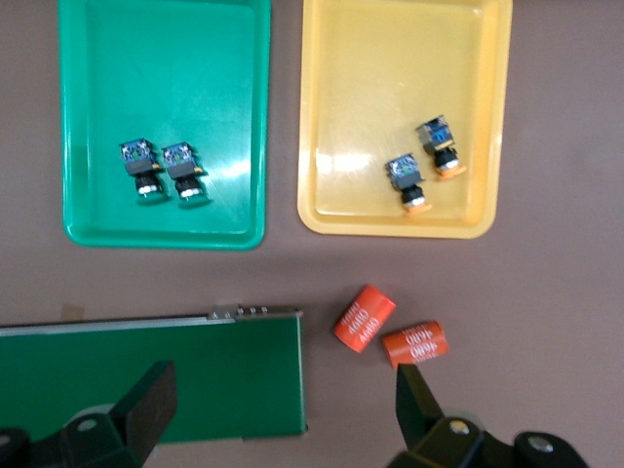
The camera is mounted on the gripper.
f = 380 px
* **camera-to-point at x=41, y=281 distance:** 50 cm
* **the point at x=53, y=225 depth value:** 49 cm
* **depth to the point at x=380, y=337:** 54 cm
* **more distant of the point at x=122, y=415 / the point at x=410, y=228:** the point at x=410, y=228
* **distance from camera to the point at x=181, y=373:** 45 cm
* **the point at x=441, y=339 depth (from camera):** 51 cm
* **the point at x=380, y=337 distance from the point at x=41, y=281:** 47 cm
